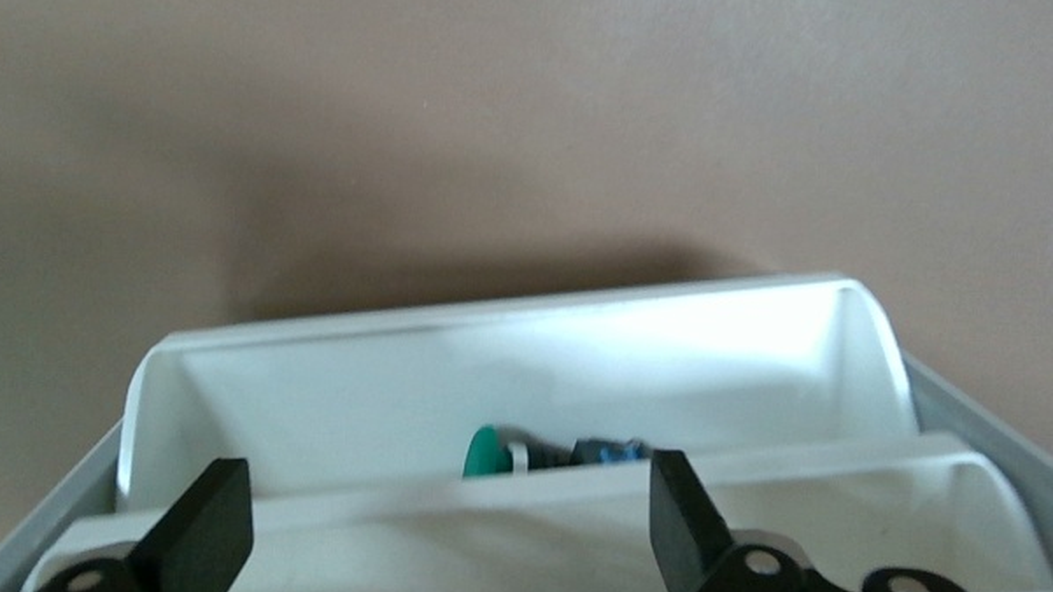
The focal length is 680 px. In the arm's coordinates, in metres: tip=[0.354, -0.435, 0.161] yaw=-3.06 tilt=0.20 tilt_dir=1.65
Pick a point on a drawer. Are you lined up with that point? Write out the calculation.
Drawer: pixel (510, 391)
Where the gripper would land: (467, 331)
Error right in the image ~ 0.014 m
Error up in the image ~ -0.024 m
Image right, in the arm's axes = (cos(yaw), sin(yaw)) = (cos(-3.06), sin(-3.06)) = (-0.997, -0.082)
Image up, in the arm's axes = (-sin(yaw), cos(yaw)) = (0.082, -0.997)
Move = error right * image right + error up * image up = 0.014 * (-0.997, -0.082) + (-0.024) * (0.082, -0.997) = (-0.016, 0.023) m
Target = tip + move = (0.354, -0.435) + (-0.016, 0.023) = (0.338, -0.412) m
Length of the move = sqrt((-0.016)**2 + 0.023**2) = 0.028 m
Lined up (within 0.02 m)? 0.028 >= 0.02, so no
